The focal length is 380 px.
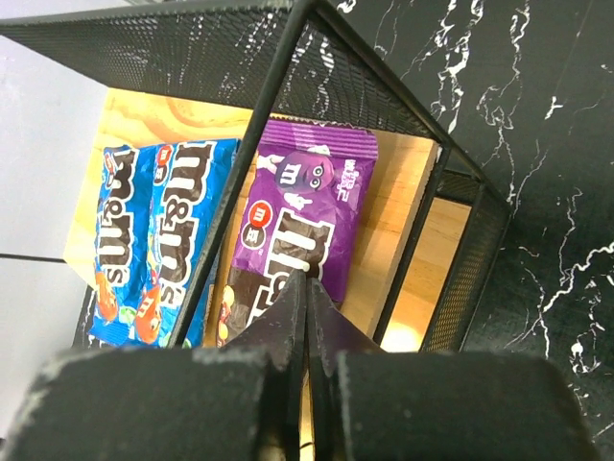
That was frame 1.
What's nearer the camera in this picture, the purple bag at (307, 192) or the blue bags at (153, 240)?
the purple bag
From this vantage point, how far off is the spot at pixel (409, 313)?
11.5in
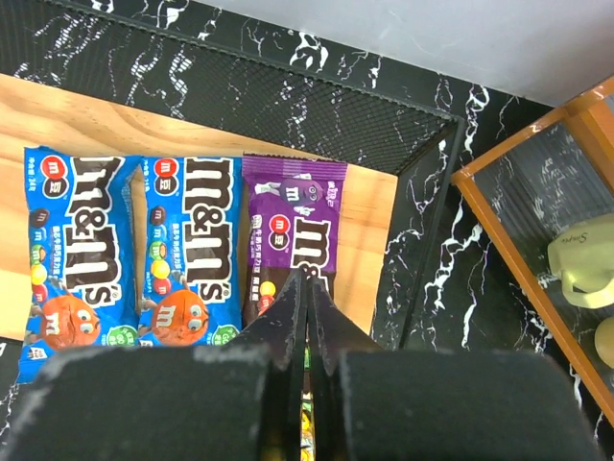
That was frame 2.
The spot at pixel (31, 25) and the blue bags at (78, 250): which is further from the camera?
the spot at pixel (31, 25)
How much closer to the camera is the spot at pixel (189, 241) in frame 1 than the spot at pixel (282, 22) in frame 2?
9.8in
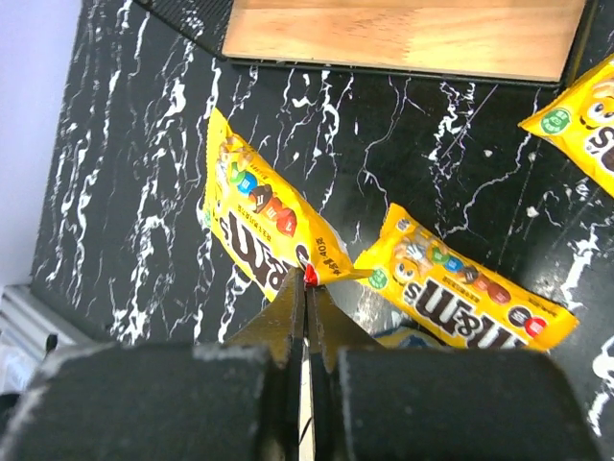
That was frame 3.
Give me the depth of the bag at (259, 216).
6.0in
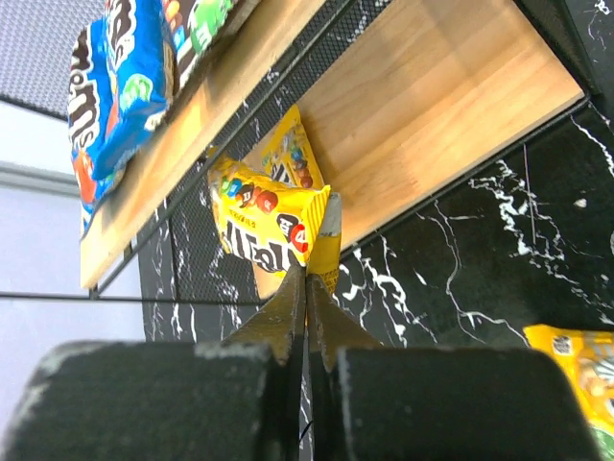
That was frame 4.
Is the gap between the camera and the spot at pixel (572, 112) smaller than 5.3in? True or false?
false
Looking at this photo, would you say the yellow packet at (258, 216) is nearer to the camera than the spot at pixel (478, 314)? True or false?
true
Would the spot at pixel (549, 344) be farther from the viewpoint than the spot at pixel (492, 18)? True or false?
false
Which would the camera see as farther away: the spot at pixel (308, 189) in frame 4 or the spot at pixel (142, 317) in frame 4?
the spot at pixel (142, 317) in frame 4
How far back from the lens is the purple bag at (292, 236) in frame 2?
8.5in
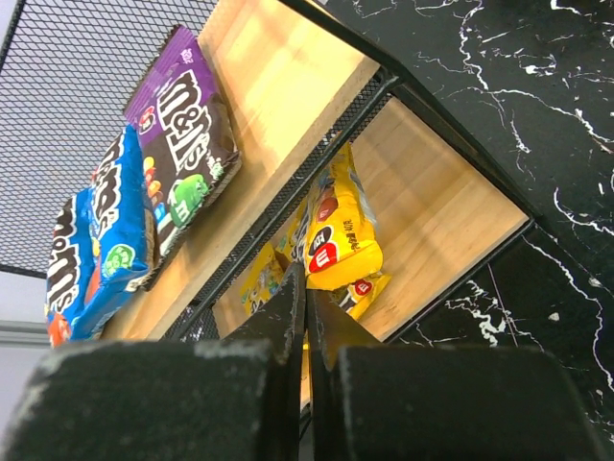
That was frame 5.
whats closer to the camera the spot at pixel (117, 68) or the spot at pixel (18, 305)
the spot at pixel (117, 68)
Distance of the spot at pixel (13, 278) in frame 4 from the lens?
21.4in
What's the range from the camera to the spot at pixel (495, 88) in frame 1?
11.2in
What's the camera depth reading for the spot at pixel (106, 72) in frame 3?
18.8in
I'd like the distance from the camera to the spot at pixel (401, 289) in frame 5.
10.2in
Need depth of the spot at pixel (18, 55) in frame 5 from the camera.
8.3in
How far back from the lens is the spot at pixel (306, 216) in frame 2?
8.7in
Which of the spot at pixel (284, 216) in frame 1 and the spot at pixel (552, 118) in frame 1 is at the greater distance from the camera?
the spot at pixel (552, 118) in frame 1
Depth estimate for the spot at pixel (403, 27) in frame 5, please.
13.5in
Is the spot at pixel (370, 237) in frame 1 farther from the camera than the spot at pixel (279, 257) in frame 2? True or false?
false
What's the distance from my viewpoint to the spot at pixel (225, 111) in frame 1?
8.3in
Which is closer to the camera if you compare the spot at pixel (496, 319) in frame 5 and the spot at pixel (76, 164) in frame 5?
the spot at pixel (496, 319) in frame 5
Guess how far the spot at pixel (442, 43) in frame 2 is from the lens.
16.2in
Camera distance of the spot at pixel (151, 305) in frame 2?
8.0in
